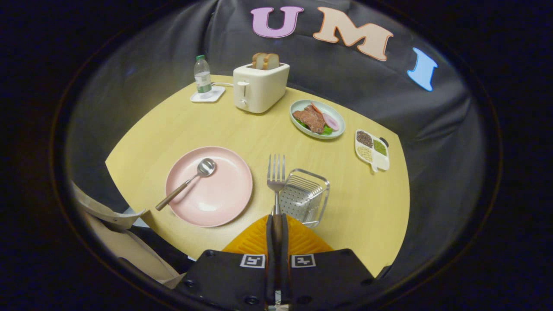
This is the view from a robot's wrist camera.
- What's the depth to the plate at (216, 203)?
- 274 millimeters
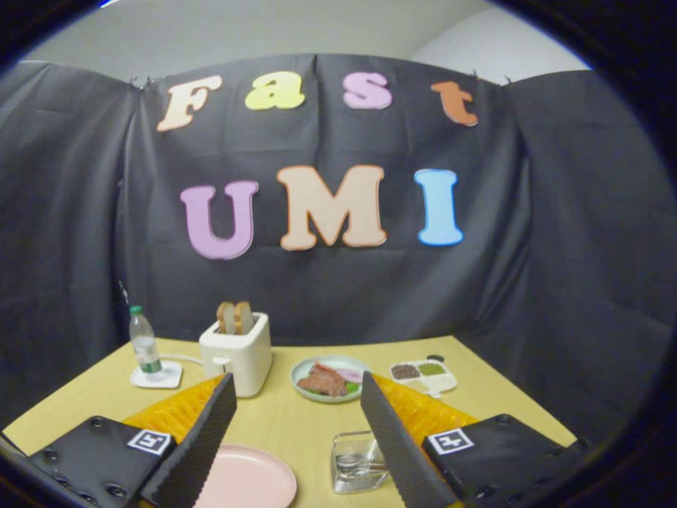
- What's the depth to the cutlery holder at (359, 461)?
- 269 millimeters
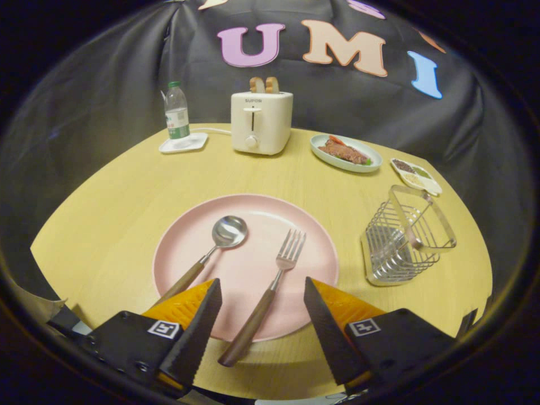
- What's the depth to the fork at (268, 295)?
- 163 millimeters
